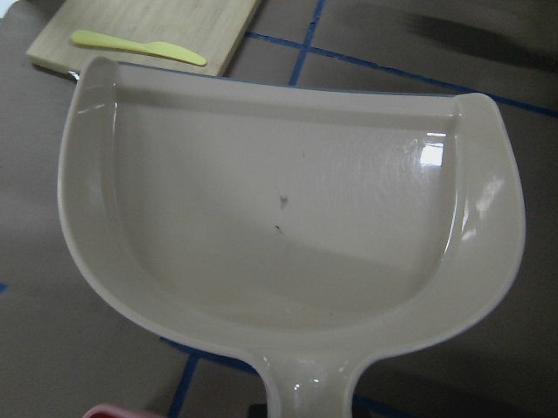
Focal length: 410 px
dist the spot at [292, 113] to the spot at [281, 58] (inches) = 12.9
distance from camera to the spot at [241, 17] (inches) = 21.8
range to the spot at [542, 95] (inches) = 21.3
the spot at [349, 149] depth (inches) = 9.8
depth order the spot at [281, 58] vs the spot at [292, 113] - farther = spot at [281, 58]
distance the spot at [542, 95] to the spot at [425, 22] (inches) = 7.4
depth offset the spot at [425, 22] relative to the spot at [266, 186] (inches) = 13.6
